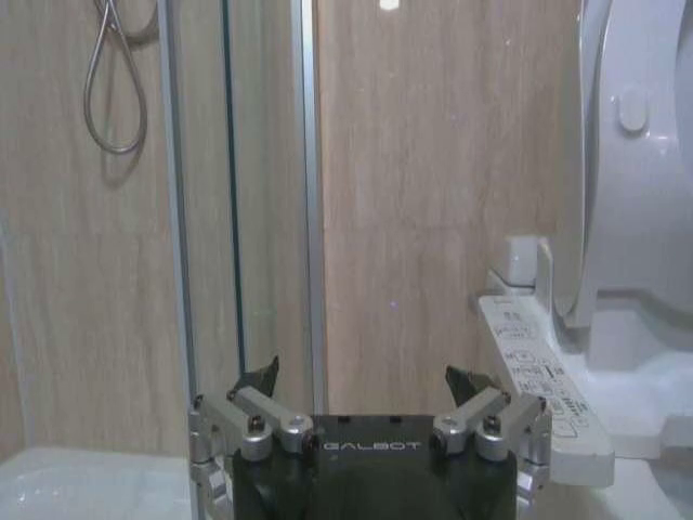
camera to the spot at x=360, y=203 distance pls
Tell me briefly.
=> The depth of the spot at x=360, y=203 is 76.3 centimeters.
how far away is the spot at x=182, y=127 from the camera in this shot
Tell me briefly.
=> The spot at x=182, y=127 lies at roughly 33.3 centimeters from the camera.
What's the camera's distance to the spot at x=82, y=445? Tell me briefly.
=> The spot at x=82, y=445 sits 92.2 centimeters from the camera.
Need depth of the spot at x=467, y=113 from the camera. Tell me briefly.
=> The spot at x=467, y=113 sits 72.5 centimeters from the camera.
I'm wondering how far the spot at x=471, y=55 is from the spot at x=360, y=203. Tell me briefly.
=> The 3D distance between the spot at x=360, y=203 and the spot at x=471, y=55 comes to 32.5 centimeters.
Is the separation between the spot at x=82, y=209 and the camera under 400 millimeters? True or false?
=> false
